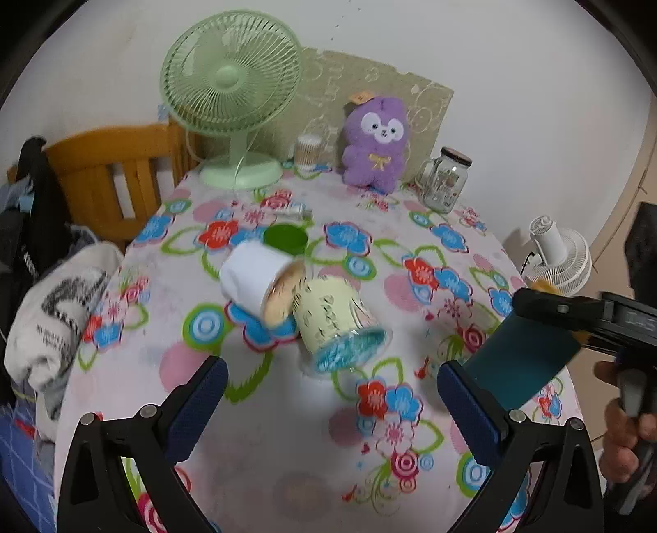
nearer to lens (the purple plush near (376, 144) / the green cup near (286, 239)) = green cup
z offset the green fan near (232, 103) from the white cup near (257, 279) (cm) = 6
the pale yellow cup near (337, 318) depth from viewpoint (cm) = 19
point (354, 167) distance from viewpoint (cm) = 48
